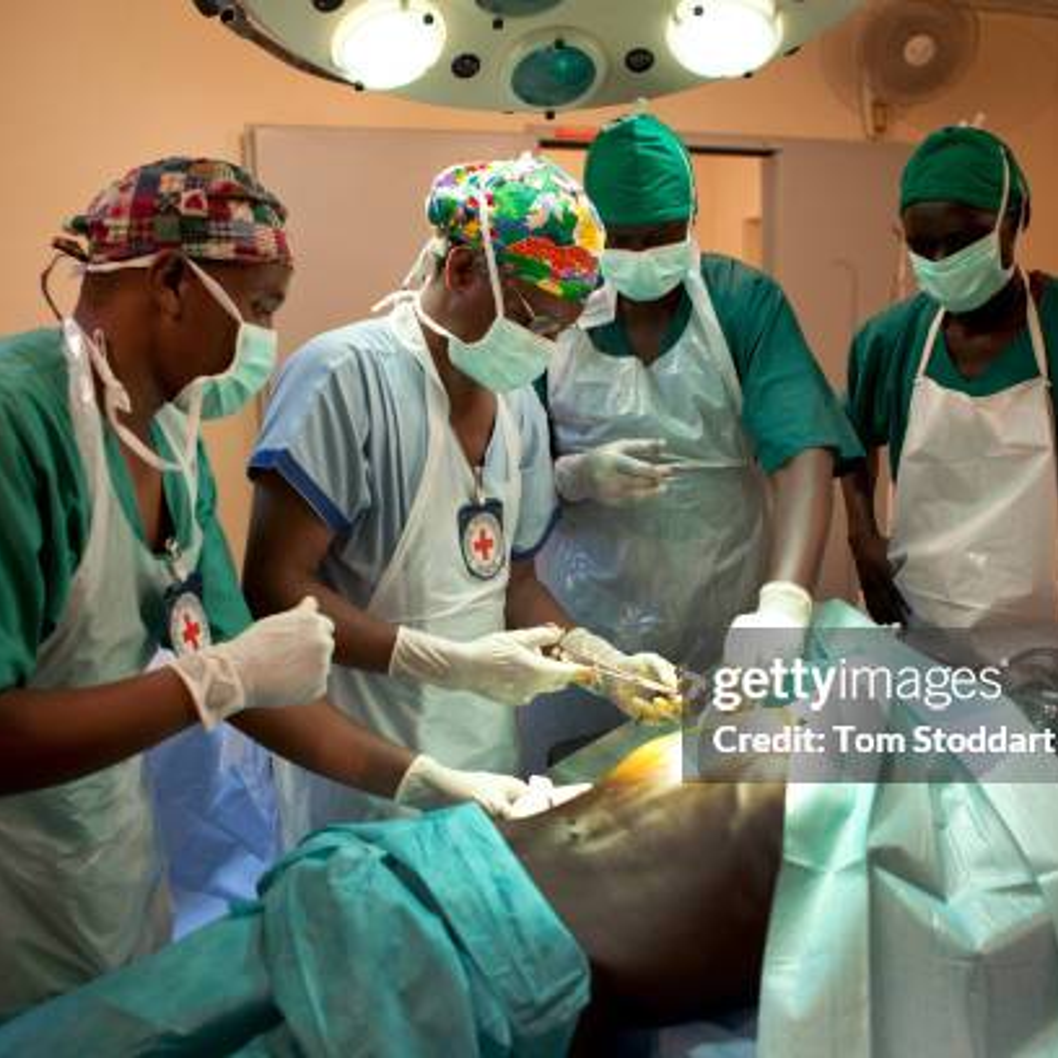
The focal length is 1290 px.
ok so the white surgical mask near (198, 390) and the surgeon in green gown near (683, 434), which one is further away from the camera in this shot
the surgeon in green gown
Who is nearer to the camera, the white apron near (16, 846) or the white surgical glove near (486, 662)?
the white apron
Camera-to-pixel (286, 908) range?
1.13 meters
